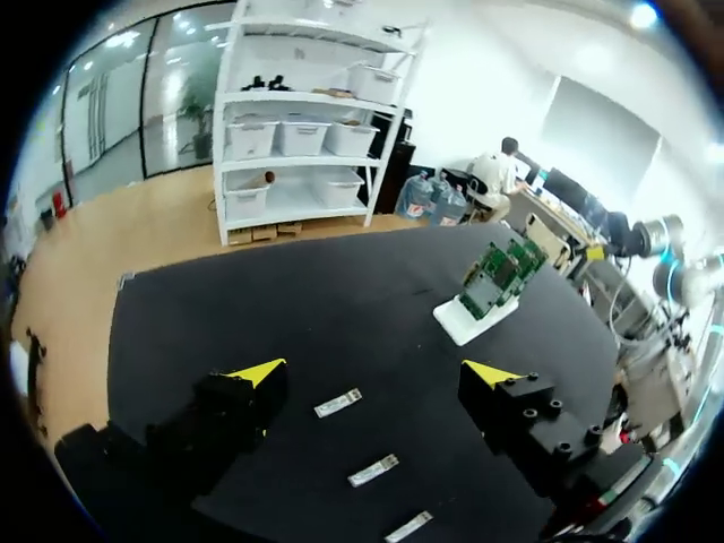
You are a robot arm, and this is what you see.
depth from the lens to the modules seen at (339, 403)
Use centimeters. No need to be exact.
25 centimeters.
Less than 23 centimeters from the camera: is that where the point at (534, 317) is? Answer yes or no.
no
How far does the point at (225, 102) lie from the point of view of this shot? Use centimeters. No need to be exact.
Roughly 80 centimeters from the viewpoint.
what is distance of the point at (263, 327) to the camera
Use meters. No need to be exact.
0.29 meters.
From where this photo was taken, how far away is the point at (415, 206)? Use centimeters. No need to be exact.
Maybe 214 centimeters.
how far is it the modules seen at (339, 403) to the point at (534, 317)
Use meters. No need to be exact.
Around 0.47 meters, point to point.
